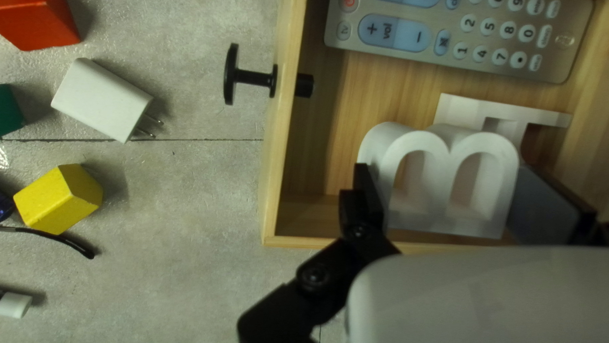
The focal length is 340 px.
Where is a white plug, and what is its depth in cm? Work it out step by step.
Position in the image: (96, 98)
Opposite edges: (97, 130), (123, 79)
Apparent size = √((123 − 97)² + (130 − 79)²) = 57 px
True size ≈ 4.1 cm
Depth = focal length × true size / apparent size = 340 × 4.1 / 57 = 24.5 cm
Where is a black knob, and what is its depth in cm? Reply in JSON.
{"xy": [235, 75], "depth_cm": 16.2}
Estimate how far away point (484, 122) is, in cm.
20.0
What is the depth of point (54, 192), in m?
0.242
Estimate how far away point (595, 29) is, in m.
0.192
